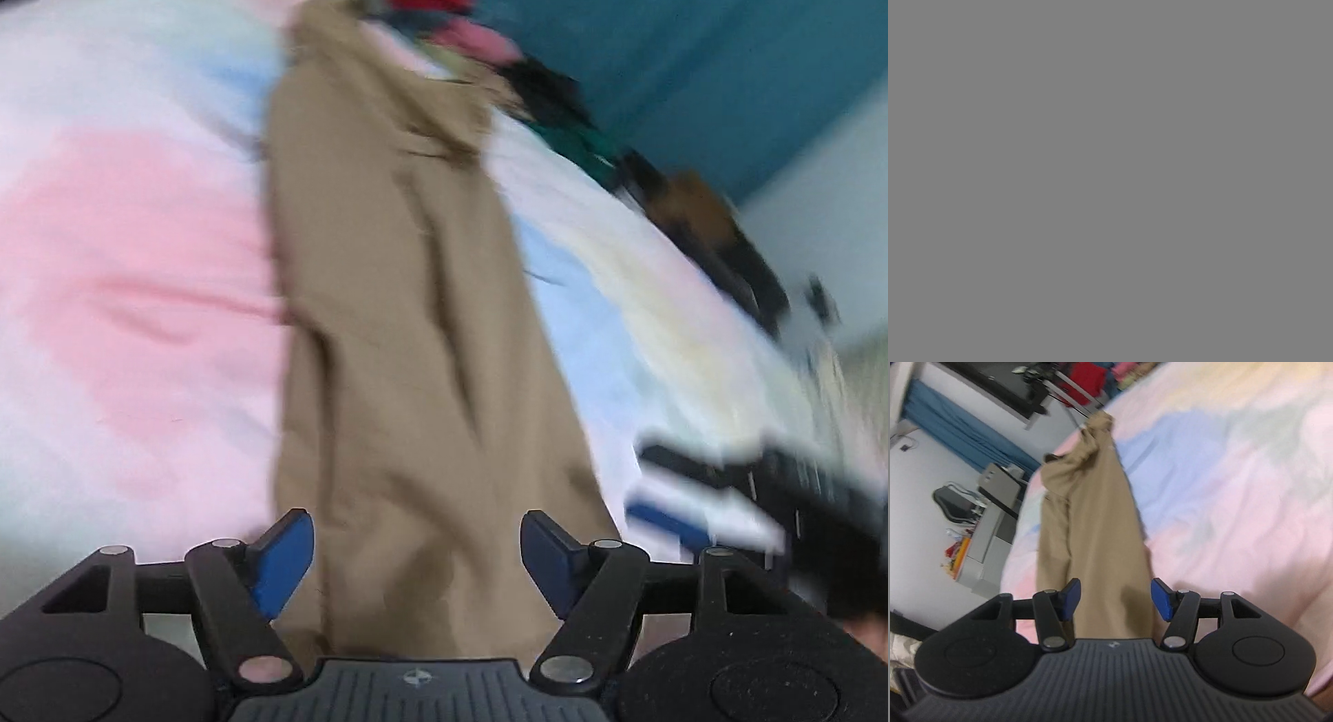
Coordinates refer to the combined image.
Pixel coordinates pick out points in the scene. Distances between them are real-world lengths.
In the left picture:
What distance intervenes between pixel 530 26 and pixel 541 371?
164.8cm

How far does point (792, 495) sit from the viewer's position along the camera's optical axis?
18.2cm

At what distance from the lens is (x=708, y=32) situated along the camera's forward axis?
1.42 metres

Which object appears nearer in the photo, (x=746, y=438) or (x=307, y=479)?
(x=307, y=479)

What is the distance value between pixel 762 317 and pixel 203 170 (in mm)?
1881

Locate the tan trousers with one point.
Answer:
(415, 330)

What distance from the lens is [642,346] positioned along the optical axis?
1.688 feet

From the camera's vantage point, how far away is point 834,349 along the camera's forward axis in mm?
1402

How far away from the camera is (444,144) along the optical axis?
435mm

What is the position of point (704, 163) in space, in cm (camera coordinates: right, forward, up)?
(110.8, 186.2, 85.2)

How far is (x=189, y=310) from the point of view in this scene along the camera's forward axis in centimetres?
20.2

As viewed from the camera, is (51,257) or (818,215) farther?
(818,215)

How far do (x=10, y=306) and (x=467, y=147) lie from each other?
0.40 m

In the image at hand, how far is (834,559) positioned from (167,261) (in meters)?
0.36

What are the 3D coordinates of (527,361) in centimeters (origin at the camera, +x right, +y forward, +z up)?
(5.3, 32.4, 0.0)

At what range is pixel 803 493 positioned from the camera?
178mm

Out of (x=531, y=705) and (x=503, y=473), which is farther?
(x=503, y=473)

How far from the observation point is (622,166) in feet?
4.79
